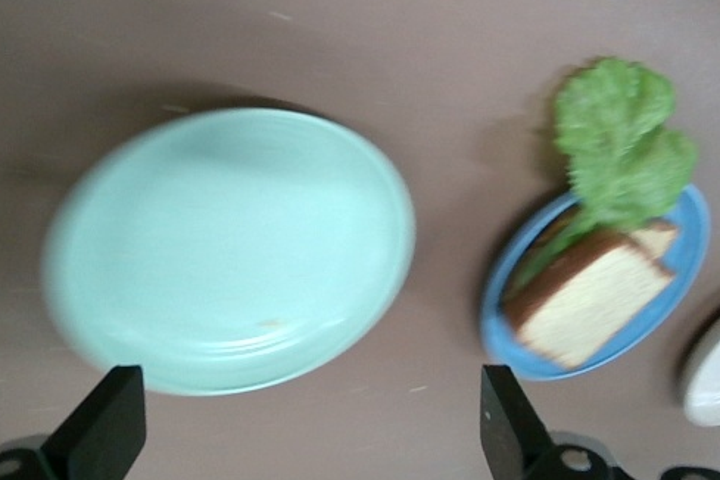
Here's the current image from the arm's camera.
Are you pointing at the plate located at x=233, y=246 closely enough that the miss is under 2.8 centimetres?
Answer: no
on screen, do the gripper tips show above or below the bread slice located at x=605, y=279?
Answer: below
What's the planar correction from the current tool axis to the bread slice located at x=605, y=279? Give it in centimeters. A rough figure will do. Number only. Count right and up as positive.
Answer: [+19, -4]
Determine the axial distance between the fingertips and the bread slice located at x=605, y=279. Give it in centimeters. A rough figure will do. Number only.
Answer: 24
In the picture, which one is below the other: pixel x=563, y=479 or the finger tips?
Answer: pixel x=563, y=479
